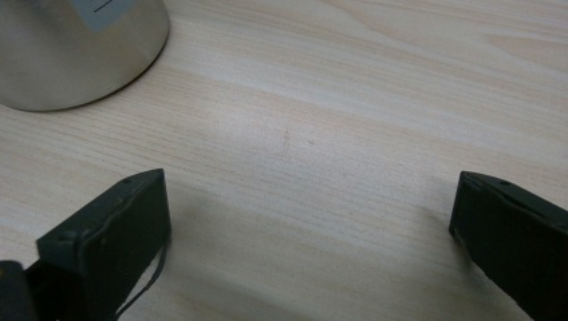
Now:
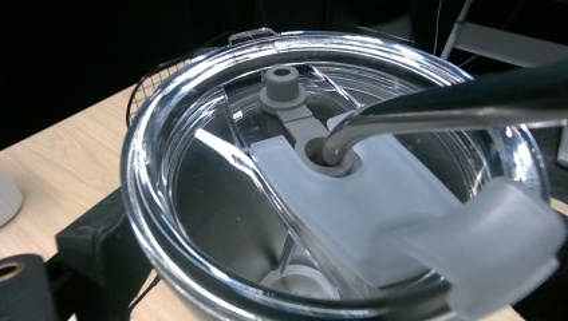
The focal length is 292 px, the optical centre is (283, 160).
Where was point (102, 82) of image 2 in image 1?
out of view
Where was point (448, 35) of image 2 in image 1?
out of view
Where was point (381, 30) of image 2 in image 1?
out of view
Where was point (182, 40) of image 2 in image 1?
out of view
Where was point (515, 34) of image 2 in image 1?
out of view
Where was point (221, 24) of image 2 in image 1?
out of view
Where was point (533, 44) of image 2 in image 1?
out of view
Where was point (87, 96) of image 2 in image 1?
out of view
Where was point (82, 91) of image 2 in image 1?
out of view
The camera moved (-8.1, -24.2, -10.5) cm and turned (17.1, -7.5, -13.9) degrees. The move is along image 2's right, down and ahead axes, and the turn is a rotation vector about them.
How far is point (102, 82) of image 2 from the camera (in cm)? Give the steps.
In image 1: out of view, so can't triangulate
Estimated depth ~ 113.5 cm
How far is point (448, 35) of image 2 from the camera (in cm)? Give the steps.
In image 1: out of view, so can't triangulate
Estimated depth ~ 171.3 cm
